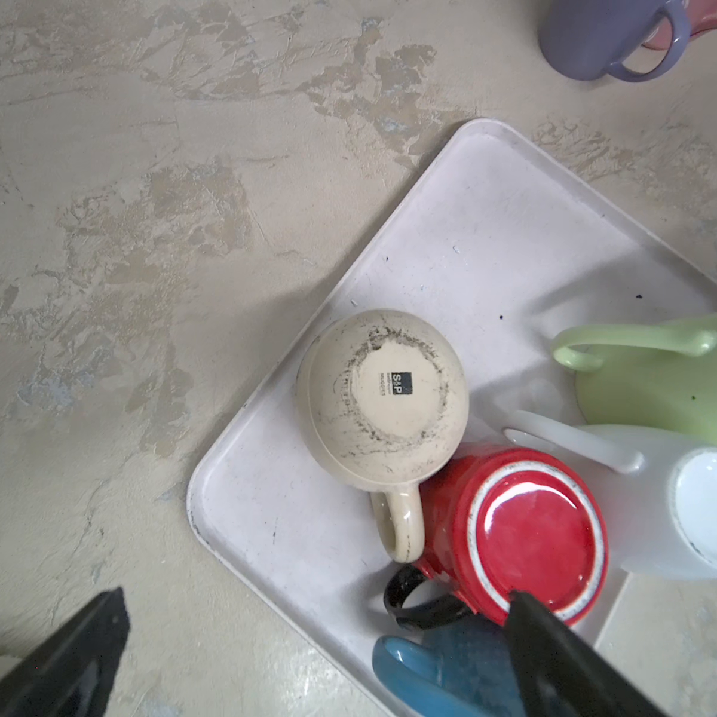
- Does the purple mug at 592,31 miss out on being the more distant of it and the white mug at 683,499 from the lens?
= no
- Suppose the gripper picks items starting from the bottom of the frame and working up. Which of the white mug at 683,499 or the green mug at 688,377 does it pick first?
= the white mug
